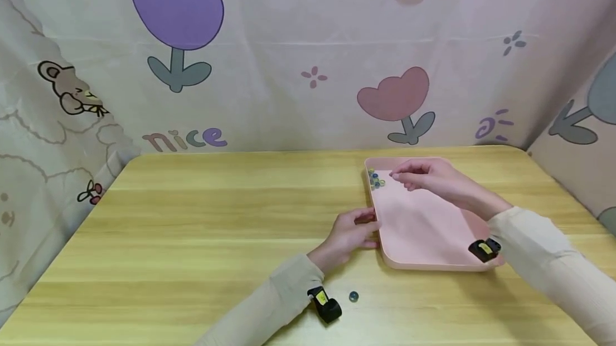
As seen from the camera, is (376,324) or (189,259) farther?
(189,259)

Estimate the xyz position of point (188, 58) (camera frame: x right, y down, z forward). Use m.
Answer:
(-0.221, -0.235, 0.455)

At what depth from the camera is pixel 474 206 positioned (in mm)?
358

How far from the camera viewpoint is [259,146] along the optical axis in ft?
2.142

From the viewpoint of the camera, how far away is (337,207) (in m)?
0.537

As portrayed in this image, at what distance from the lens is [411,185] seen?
0.438 meters

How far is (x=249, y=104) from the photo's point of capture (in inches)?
21.40

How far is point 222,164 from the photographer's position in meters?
0.627

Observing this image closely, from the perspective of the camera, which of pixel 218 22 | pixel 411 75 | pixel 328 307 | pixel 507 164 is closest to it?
pixel 328 307

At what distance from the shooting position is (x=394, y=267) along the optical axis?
44.2 centimetres

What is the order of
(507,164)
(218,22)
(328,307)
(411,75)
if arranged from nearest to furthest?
1. (328,307)
2. (218,22)
3. (411,75)
4. (507,164)

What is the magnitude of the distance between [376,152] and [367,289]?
1.223 ft

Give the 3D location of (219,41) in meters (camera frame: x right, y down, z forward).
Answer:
(-0.157, -0.257, 0.435)

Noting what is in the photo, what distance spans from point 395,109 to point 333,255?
386mm

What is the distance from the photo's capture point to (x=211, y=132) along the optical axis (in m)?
0.612

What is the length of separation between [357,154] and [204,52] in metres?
0.426

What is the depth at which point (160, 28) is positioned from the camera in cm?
41.1

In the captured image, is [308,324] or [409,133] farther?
[409,133]

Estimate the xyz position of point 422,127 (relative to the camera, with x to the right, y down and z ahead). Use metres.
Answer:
(0.275, -0.124, 0.630)

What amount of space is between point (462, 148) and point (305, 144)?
39.6 centimetres

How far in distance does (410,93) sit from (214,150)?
0.492 m

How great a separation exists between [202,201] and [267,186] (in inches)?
5.60

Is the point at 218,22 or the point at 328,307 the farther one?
the point at 218,22
